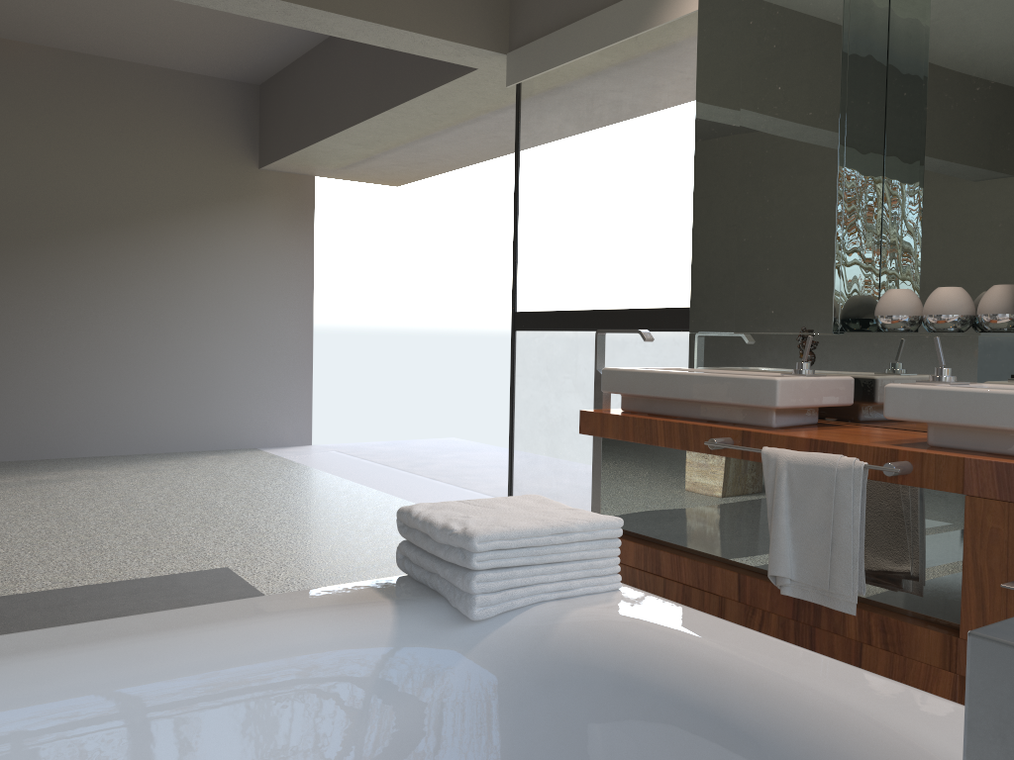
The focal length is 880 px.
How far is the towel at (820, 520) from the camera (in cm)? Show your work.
Edge pixels: (815, 452), (812, 602)
Actual size ≈ 36.9 cm
Apparent size = √((815 − 812)² + (602 − 452)²) = 150 px
Depth = focal length × actual size ÷ apparent size = 880 × 36.9 ÷ 150 = 216.5 cm
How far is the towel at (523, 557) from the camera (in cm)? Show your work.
Edge pixels: (397, 564), (620, 546)
Actual size ≈ 40.9 cm
Apparent size = √((620 − 397)² + (564 − 546)²) = 224 px
Depth = focal length × actual size ÷ apparent size = 880 × 40.9 ÷ 224 = 160.7 cm
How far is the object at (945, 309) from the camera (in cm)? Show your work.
Edge pixels: (922, 310), (975, 310)
Actual size ≈ 15.0 cm
Apparent size = 975 − 922 = 53 px
Depth = focal length × actual size ÷ apparent size = 880 × 15.0 ÷ 53 = 249.1 cm
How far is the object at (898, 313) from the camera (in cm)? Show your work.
Edge pixels: (874, 310), (922, 310)
Actual size ≈ 14.3 cm
Apparent size = 922 − 874 = 48 px
Depth = focal length × actual size ÷ apparent size = 880 × 14.3 ÷ 48 = 262.2 cm
